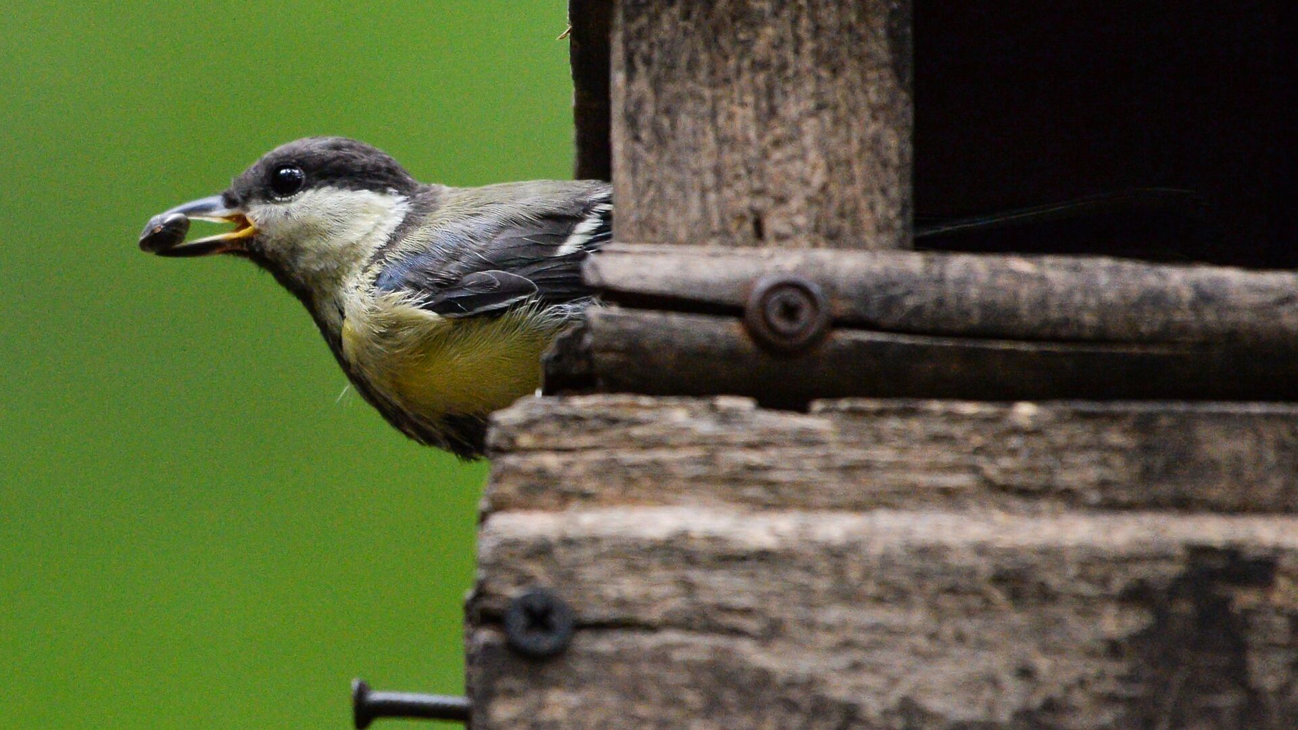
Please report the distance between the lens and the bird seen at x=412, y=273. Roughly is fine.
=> Roughly 26 centimetres
